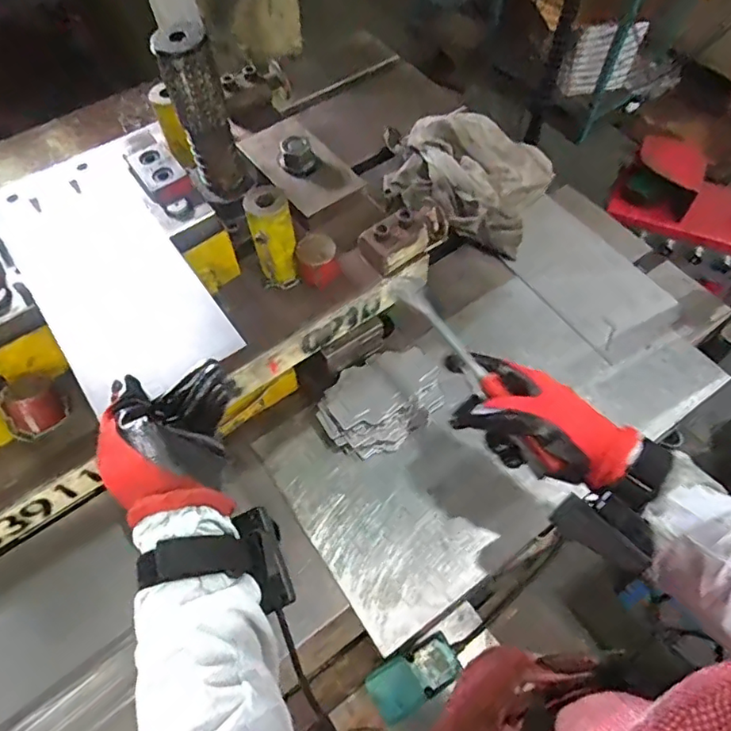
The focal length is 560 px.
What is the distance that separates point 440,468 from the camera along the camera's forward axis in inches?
24.38

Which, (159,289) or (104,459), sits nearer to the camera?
(104,459)

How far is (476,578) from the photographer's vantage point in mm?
549

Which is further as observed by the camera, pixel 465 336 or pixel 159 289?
pixel 465 336

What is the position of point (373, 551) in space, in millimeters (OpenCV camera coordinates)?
(8, 190, 567)

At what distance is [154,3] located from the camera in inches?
40.43

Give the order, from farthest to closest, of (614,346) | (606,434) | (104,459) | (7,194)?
(614,346)
(7,194)
(606,434)
(104,459)

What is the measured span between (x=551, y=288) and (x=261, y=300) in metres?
0.379

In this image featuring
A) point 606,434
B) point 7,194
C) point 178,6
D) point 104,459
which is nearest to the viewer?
point 104,459

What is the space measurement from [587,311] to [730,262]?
26.05 inches

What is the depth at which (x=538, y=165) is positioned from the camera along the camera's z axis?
80.6 cm

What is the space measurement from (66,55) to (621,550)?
2119 millimetres

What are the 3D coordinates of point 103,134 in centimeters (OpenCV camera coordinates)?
(-57.3, -50.5, 121.3)

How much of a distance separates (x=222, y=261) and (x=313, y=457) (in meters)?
0.230

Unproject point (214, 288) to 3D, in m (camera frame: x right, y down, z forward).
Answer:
(-0.154, -0.079, 0.566)

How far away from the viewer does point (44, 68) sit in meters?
1.811

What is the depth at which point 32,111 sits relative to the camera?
189.3 cm

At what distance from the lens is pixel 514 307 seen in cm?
73.0

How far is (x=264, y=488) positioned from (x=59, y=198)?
1.153ft

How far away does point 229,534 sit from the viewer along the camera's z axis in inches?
14.26

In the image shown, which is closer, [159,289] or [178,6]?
[159,289]

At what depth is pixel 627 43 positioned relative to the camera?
193.7 centimetres

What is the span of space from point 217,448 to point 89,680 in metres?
0.267
